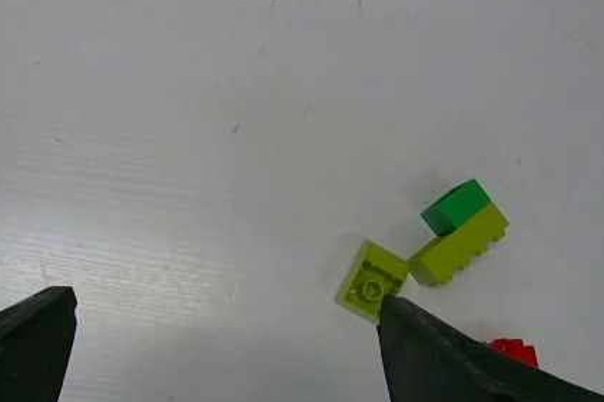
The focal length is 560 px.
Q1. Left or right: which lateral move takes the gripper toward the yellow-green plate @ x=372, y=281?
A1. Right.

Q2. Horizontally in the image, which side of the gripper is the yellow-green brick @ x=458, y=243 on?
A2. Right.

